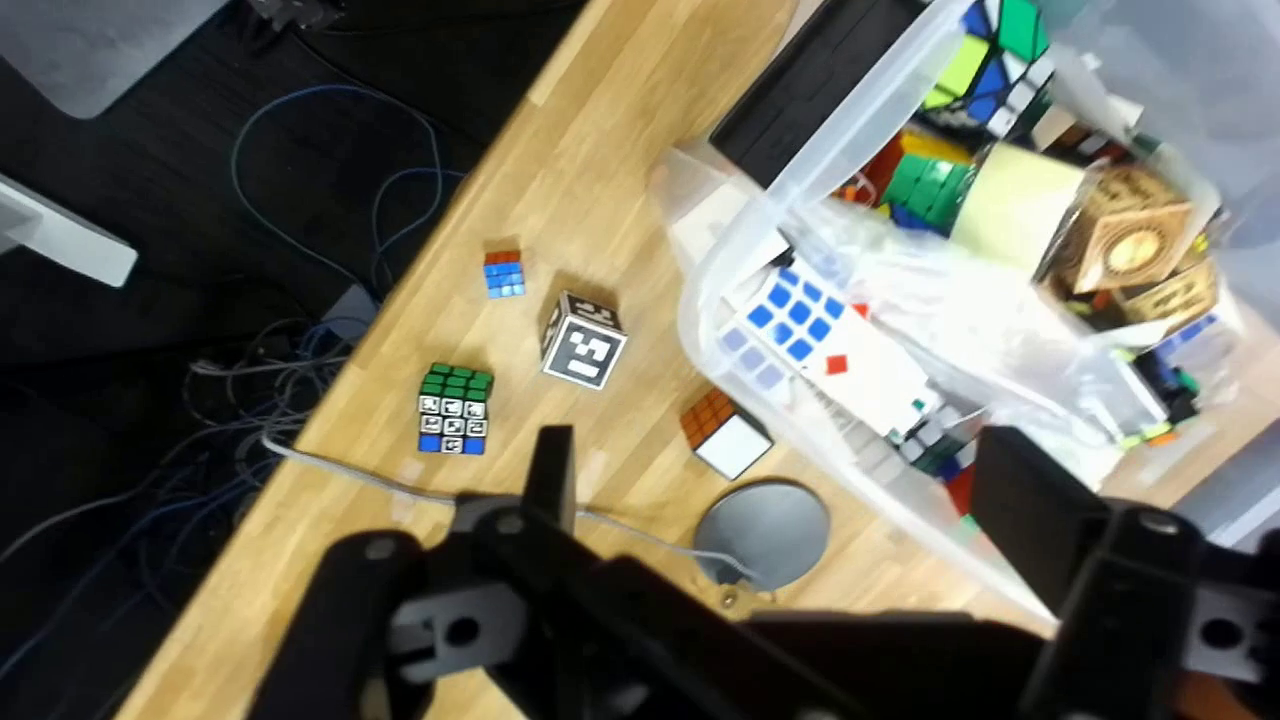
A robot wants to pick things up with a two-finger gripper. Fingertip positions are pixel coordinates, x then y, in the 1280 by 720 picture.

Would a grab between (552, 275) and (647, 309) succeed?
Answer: No

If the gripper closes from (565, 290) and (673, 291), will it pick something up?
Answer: No

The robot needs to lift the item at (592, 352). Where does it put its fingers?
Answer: [[530, 346], [631, 328]]

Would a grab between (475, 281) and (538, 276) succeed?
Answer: Yes

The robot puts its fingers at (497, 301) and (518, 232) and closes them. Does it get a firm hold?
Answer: Yes

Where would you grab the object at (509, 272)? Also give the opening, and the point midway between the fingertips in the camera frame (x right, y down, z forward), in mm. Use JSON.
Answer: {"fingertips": [[475, 269], [535, 265]], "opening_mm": 50, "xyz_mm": [-111, -80, 611]}

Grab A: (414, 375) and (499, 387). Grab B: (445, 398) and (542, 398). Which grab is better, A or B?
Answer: A

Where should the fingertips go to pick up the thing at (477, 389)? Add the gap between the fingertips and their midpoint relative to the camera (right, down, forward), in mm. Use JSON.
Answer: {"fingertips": [[411, 400], [500, 407]], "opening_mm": 75, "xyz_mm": [-158, 35, 636]}

